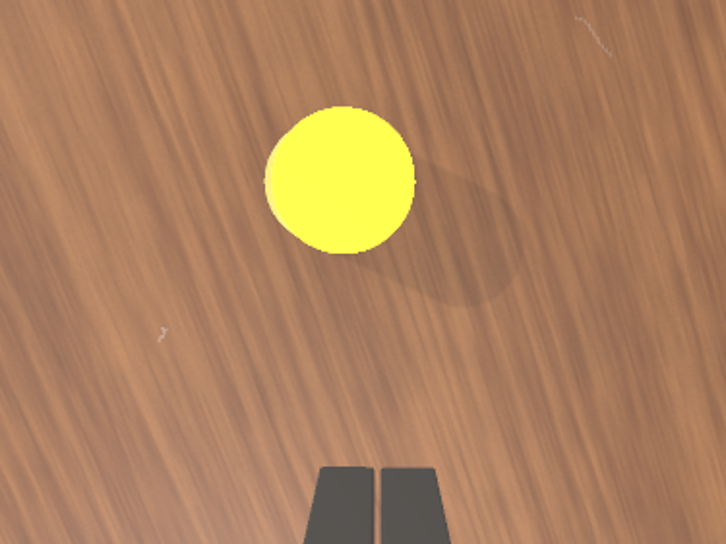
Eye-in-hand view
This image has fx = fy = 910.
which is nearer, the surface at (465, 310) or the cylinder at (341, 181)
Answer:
the cylinder at (341, 181)
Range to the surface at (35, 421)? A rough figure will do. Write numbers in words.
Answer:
twenty-three centimetres
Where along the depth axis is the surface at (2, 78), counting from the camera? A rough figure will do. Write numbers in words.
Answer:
twenty-two centimetres
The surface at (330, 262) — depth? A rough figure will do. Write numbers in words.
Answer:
twenty-four centimetres
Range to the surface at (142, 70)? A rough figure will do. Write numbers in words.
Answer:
twenty-three centimetres
